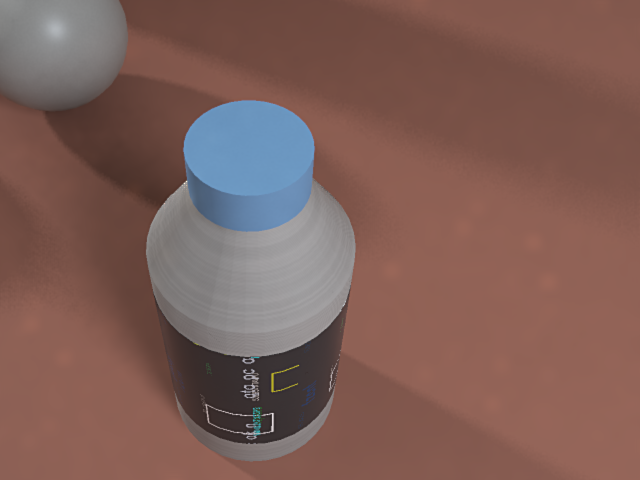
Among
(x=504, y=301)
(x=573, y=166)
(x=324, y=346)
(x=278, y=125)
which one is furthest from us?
(x=573, y=166)

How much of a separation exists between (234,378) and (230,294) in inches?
1.35

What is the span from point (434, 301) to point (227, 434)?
100mm

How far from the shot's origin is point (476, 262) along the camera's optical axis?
1.038 ft

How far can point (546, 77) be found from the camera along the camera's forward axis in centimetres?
38.6

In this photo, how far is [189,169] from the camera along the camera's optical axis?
17.6 cm

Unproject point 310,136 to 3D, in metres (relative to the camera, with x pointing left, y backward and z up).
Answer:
(0.002, -0.184, 0.024)

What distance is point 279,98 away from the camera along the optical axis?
36.7cm

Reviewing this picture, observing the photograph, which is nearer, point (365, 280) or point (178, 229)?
point (178, 229)

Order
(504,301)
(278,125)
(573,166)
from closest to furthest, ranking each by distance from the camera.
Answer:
(278,125)
(504,301)
(573,166)

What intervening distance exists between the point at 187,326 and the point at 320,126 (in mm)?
177

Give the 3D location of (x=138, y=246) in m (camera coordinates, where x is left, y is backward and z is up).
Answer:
(0.072, -0.312, -0.003)

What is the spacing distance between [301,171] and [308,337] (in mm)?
50

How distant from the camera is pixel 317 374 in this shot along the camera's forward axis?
0.751 feet

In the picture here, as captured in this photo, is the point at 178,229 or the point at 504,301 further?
the point at 504,301

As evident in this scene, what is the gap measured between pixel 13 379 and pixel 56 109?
12.1 centimetres

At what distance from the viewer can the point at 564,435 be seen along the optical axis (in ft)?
0.898

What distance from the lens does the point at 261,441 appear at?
0.249 metres

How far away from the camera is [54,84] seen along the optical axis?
1.039 feet

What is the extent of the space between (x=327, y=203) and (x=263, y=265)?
27 millimetres

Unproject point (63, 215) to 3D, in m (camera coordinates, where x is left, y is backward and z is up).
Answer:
(0.104, -0.319, 0.010)

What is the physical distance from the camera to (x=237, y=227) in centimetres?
18.1

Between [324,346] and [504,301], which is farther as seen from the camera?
[504,301]
